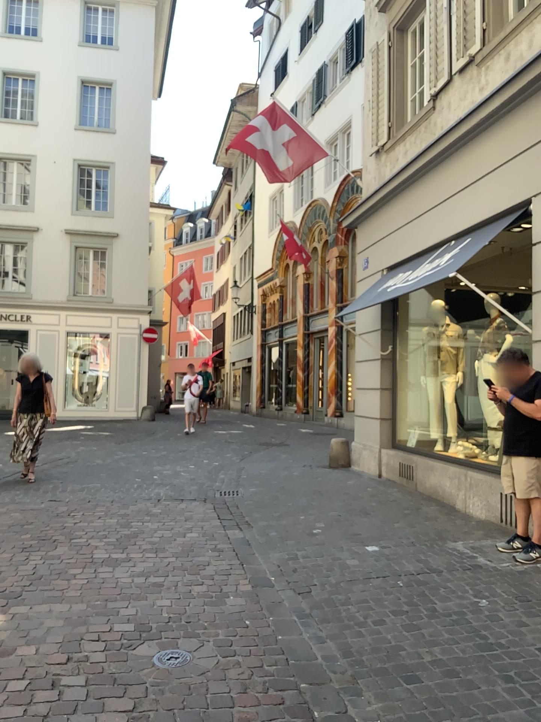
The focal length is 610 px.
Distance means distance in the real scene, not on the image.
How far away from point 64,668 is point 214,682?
677 mm

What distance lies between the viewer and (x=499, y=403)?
4723 millimetres

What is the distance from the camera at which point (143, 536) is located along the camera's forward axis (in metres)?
4.88

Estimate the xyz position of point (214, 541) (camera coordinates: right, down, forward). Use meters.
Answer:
(-0.46, 1.45, 4.82)

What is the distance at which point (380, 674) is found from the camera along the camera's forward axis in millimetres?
2793

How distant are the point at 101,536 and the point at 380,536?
2.25m

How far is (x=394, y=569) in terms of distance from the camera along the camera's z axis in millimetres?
4168

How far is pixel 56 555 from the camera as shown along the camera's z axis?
4312 mm

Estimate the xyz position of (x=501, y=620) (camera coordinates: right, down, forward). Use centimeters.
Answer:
(127, 144, 334)

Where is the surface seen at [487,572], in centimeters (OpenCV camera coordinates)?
(145, 144, 408)

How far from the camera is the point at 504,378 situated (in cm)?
461

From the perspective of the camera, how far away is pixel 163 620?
3266 mm

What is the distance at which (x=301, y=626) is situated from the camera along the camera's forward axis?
3305mm

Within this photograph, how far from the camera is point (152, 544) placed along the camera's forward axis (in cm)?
466
